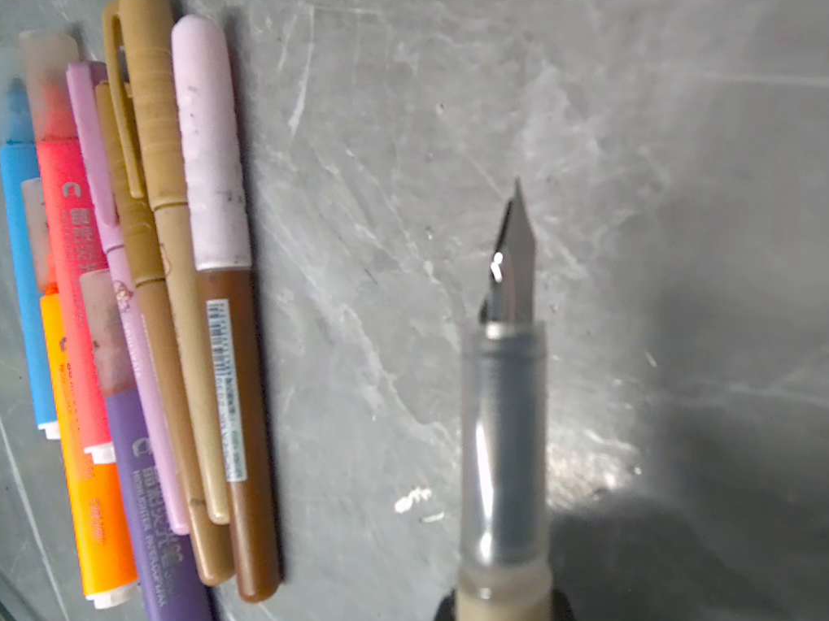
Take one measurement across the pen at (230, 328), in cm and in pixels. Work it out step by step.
True size ≈ 13.8 cm
Edges: (196, 16), (260, 600)
Apparent size = √((260 − 196)² + (600 − 16)²) = 587 px
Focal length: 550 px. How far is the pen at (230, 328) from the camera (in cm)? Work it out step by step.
Distance = focal length × true size / apparent size = 550 × 13.8 / 587 = 12.9 cm
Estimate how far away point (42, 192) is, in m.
0.18
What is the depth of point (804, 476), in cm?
7.9
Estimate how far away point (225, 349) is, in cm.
13.6
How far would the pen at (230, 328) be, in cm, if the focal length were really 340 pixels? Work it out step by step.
Distance = focal length × true size / apparent size = 340 × 13.8 / 587 = 8.0 cm
